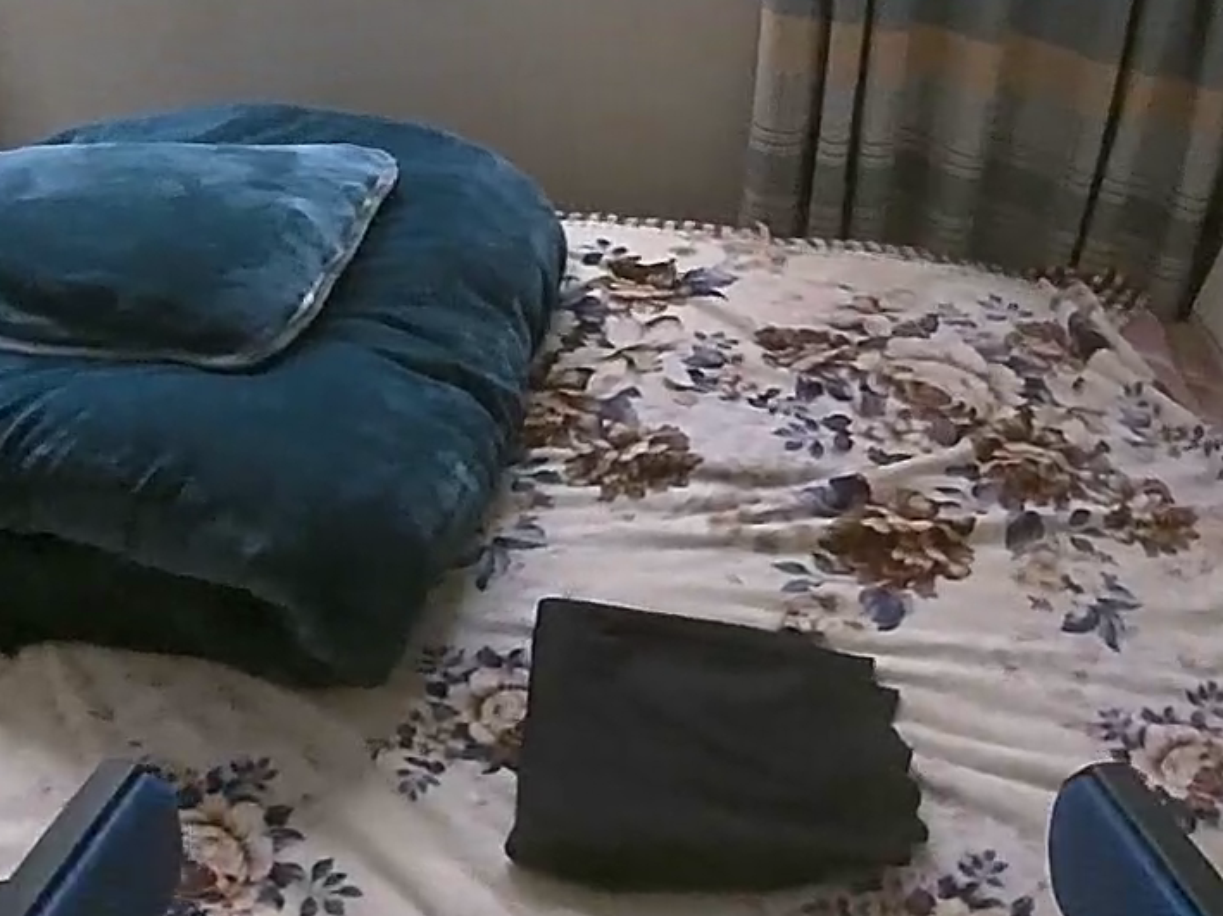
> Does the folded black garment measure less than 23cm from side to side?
No
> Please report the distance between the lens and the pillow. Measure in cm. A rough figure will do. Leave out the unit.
100
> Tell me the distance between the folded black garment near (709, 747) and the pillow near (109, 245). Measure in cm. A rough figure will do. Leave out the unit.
78
